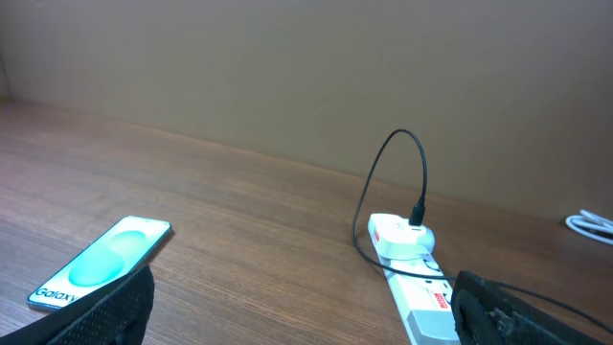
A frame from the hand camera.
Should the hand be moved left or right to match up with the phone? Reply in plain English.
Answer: For alignment with the phone, the direction of travel is left.
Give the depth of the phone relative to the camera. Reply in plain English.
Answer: The image puts the phone at a depth of 351 mm.
